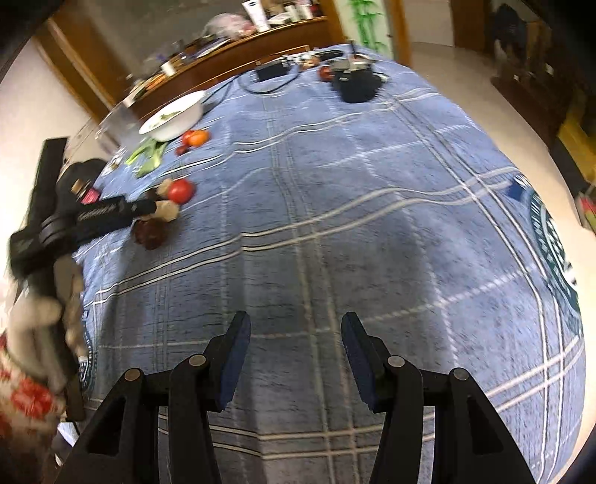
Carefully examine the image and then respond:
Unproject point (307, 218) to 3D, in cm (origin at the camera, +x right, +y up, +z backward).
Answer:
(1.1, 3.2, -18.7)

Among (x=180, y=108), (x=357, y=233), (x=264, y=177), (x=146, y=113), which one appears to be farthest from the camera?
(x=146, y=113)

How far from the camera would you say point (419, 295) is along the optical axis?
0.430 feet

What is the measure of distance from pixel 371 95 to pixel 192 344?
1.151 feet

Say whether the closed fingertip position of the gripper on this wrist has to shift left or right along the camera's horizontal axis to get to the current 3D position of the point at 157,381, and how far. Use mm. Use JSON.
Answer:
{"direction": "left", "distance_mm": 52}

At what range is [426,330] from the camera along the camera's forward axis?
0.12 meters

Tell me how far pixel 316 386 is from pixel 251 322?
0.07m

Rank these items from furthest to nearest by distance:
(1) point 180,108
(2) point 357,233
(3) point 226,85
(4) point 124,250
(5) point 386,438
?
(3) point 226,85 > (1) point 180,108 > (4) point 124,250 > (2) point 357,233 > (5) point 386,438

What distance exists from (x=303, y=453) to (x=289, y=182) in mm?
220

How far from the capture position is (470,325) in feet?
0.35

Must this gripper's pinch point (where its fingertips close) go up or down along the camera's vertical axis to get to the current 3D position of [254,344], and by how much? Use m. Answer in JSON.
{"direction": "down", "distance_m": 0.025}

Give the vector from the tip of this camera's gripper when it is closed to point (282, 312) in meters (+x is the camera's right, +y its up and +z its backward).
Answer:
(-0.009, -0.003, -0.029)

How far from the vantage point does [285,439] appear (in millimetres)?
115

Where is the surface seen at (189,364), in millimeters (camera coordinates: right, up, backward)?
(-39, -40, -71)

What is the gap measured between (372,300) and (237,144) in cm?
24.3

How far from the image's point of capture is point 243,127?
0.27 meters

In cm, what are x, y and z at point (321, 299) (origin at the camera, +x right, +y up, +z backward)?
(1.8, -2.9, -15.4)

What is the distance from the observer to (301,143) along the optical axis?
235 mm

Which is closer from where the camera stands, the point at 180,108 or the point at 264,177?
the point at 264,177

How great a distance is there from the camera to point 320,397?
0.12 meters

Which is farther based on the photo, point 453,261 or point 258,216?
point 258,216

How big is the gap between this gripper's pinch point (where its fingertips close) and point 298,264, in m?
0.05

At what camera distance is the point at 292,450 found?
0.11 m

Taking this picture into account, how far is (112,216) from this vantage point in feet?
0.48

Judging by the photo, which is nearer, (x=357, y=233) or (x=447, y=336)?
(x=447, y=336)

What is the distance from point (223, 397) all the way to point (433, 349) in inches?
4.73

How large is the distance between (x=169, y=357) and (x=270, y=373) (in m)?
0.10
